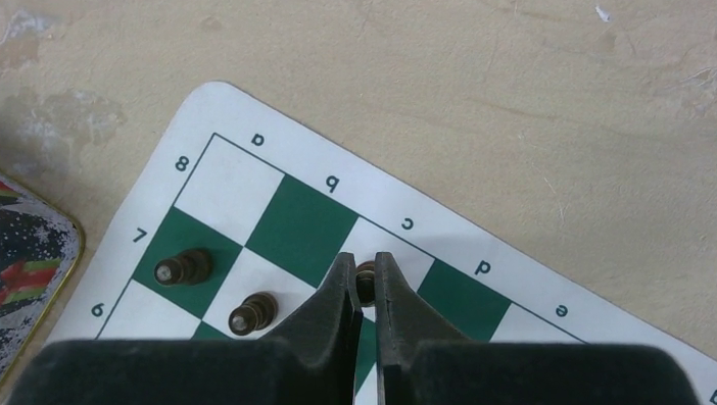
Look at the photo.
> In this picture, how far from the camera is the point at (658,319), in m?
Its depth is about 0.181 m.
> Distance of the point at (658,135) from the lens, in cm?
Roughly 18.7 cm.
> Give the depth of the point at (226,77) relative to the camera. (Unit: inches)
The camera is 7.9 in from the point at (226,77).
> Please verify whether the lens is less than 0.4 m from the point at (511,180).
Yep
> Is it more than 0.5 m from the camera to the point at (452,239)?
Nope
